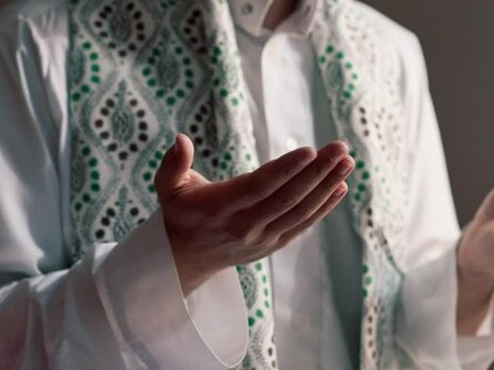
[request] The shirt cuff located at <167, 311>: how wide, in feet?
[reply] 0.5 ft
